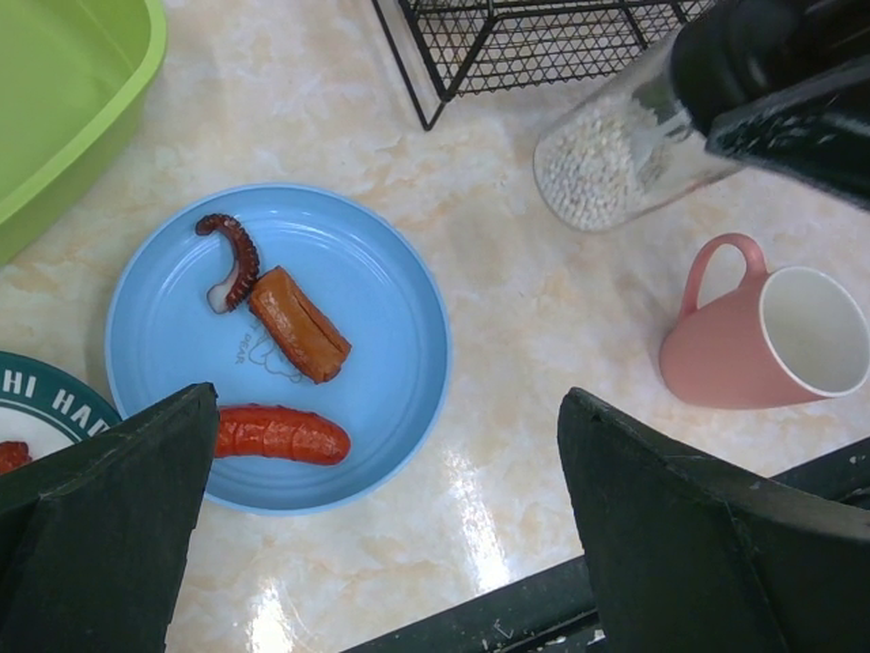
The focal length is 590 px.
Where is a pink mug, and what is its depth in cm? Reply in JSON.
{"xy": [763, 350], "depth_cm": 33.7}
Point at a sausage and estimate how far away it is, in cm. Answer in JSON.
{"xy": [273, 431], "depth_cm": 32.2}
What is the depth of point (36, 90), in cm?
37.0
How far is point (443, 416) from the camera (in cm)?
38.1
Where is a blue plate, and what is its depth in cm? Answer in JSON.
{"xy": [178, 346], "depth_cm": 34.4}
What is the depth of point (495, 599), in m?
0.360
